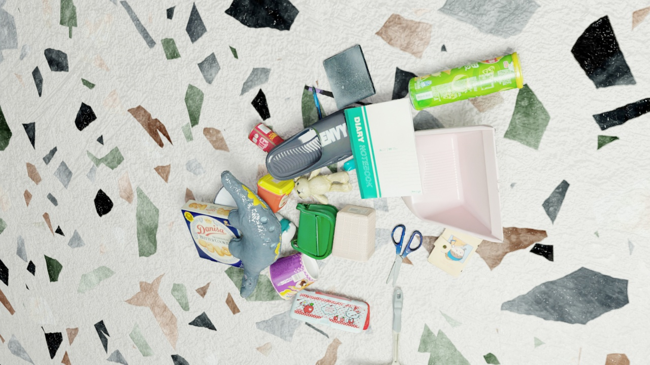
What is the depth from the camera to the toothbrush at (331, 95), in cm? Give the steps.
Opposite edges: (304, 87), (367, 104)
True size across the line of sight ≈ 15.2 cm
Size in the image = √((367 - 304)² + (104 - 87)²) = 65 px
Focal length ≈ 470 px
Depth = focal length · true size / size in the image = 470 · 15.2 / 65 = 109.9 cm
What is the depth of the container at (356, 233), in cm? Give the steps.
Opposite edges: (353, 205), (353, 260)
True size across the line of sight ≈ 13.3 cm
Size in the image = 260 - 205 = 55 px
Depth = focal length · true size / size in the image = 470 · 13.3 / 55 = 113.7 cm
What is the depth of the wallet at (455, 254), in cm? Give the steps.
Opposite edges: (463, 232), (442, 269)
True size across the line of sight ≈ 9.9 cm
Size in the image = √((463 - 442)² + (269 - 232)²) = 43 px
Depth = focal length · true size / size in the image = 470 · 9.9 / 43 = 108.2 cm
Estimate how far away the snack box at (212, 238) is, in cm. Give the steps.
Opposite edges: (186, 202), (242, 267)
True size across the line of sight ≈ 23.0 cm
Size in the image = √((242 - 186)² + (267 - 202)²) = 86 px
Depth = focal length · true size / size in the image = 470 · 23.0 / 86 = 125.7 cm
